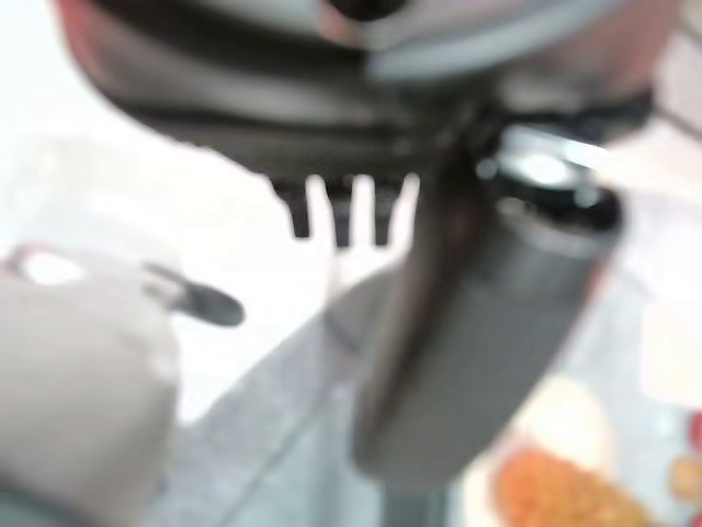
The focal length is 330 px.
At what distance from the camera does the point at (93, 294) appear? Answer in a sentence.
The camera sees the point at (93, 294) at a depth of 15.2 cm.
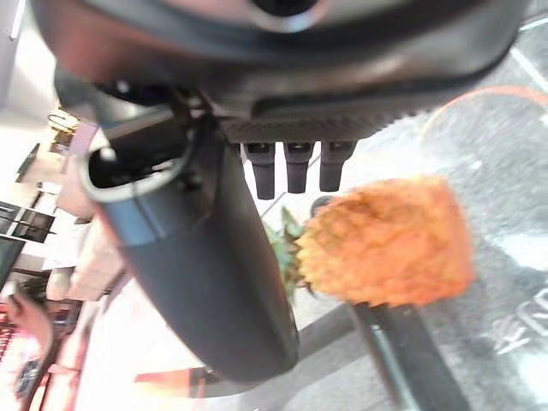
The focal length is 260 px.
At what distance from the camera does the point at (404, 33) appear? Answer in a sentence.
The camera sees the point at (404, 33) at a depth of 4.1 cm.
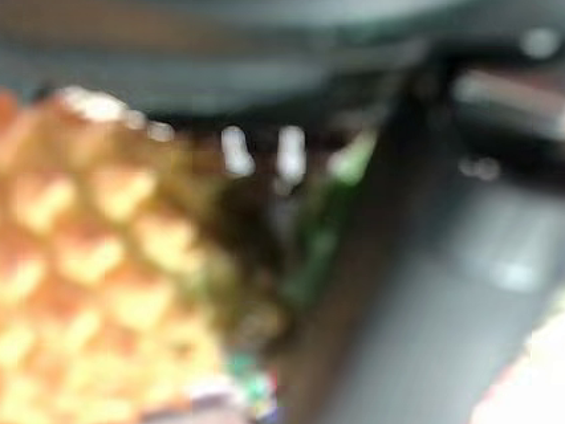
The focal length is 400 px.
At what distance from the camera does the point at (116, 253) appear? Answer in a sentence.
The camera sees the point at (116, 253) at a depth of 9.4 cm.
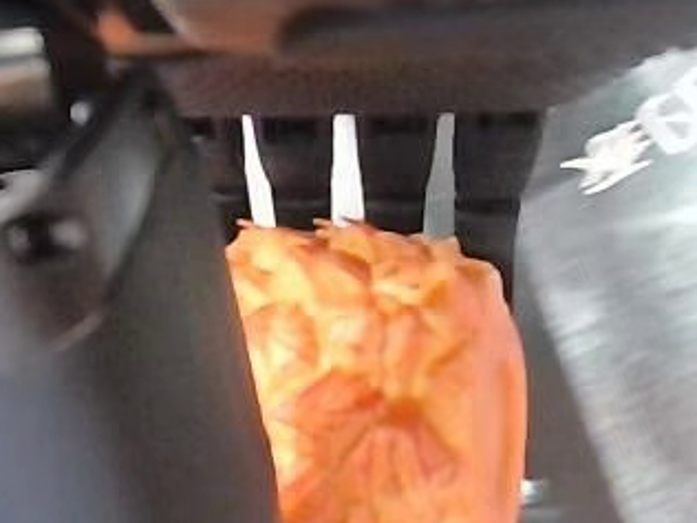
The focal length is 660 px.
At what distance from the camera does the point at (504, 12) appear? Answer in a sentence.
The camera sees the point at (504, 12) at a depth of 5.3 cm.
